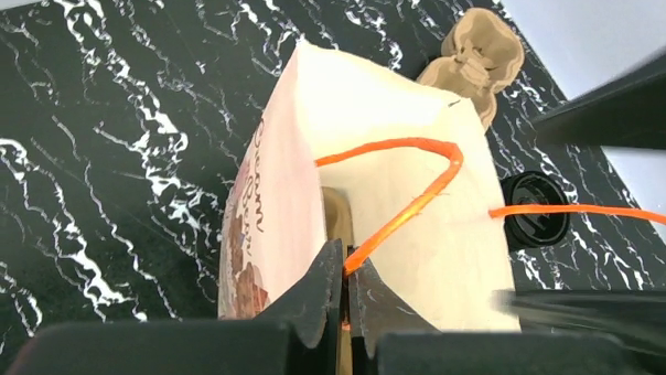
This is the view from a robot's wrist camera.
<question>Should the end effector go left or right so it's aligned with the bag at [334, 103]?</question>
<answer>Left.</answer>
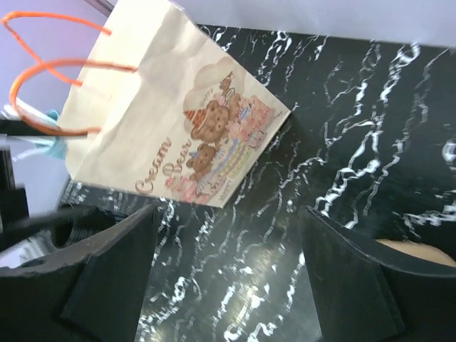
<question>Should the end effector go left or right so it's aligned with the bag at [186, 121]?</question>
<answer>Left.</answer>
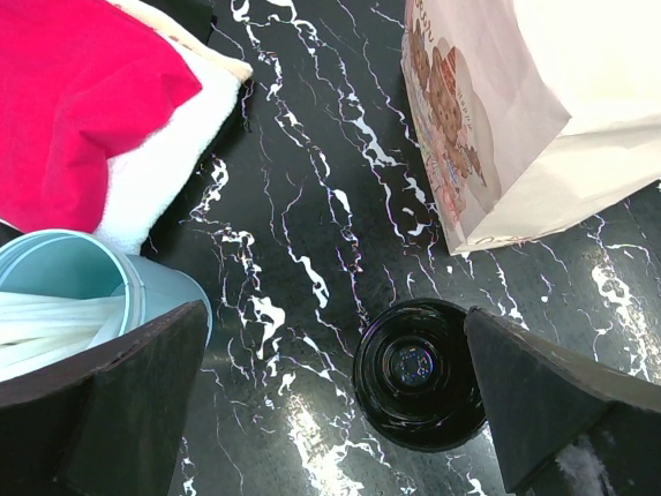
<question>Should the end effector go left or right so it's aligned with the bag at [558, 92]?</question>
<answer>Right.</answer>
